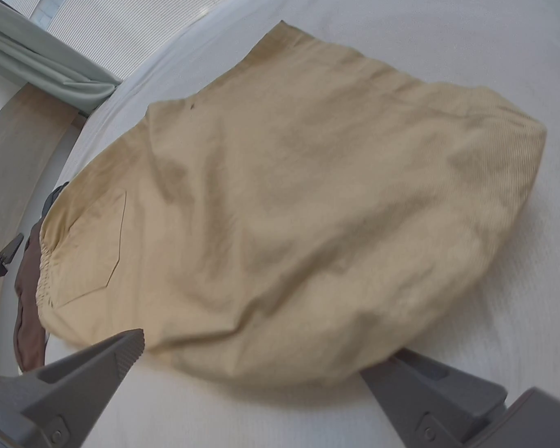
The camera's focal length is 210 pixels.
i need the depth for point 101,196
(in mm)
Approximately 200 mm
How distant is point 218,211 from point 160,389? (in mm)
Approximately 131 mm
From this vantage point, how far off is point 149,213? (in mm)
Approximately 154 mm
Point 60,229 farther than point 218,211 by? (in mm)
Approximately 76 mm
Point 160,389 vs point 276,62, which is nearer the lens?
Point 160,389
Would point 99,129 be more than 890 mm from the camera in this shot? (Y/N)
N
